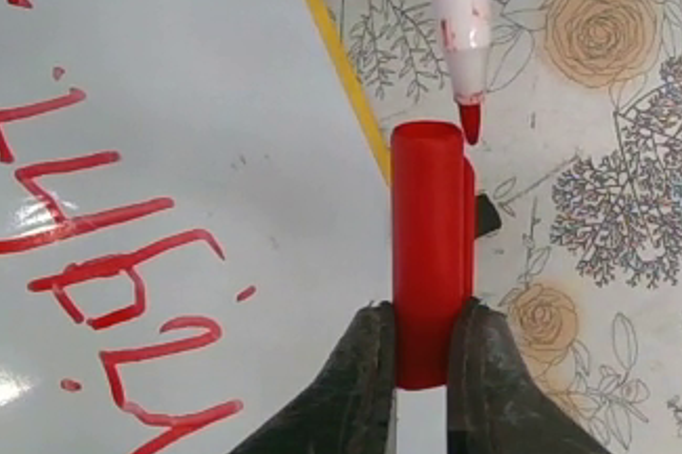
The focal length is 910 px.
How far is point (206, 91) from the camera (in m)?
0.271
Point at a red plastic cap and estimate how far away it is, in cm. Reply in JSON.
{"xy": [429, 167], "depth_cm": 13.1}
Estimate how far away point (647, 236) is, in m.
0.320
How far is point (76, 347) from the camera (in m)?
0.235
